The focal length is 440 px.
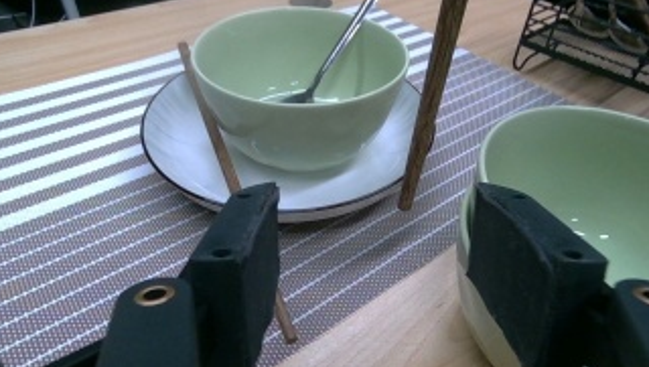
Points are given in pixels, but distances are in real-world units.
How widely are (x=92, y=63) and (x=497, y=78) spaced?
0.353 metres

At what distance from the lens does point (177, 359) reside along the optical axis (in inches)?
2.17

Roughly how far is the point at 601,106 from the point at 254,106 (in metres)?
0.303

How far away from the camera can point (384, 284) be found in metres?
0.221

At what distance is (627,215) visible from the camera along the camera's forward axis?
199mm

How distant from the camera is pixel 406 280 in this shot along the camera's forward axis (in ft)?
0.732

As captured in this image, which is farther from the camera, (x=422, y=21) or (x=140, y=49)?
(x=422, y=21)

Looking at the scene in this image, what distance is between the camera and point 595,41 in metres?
0.378

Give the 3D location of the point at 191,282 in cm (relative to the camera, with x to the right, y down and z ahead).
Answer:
(-2.2, 1.6, 7.2)

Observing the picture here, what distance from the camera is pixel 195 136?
0.953 ft

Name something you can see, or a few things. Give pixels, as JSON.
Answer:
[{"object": "held chopstick", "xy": [435, 71]}]

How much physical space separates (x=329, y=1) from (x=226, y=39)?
0.277 m

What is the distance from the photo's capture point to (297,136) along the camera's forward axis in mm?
223

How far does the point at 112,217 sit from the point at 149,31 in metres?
0.256

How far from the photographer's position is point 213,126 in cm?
25.1

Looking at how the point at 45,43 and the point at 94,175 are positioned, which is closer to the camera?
the point at 94,175

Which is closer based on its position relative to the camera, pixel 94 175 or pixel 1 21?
pixel 94 175

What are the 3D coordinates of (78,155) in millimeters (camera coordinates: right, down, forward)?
(-160, -18, 287)
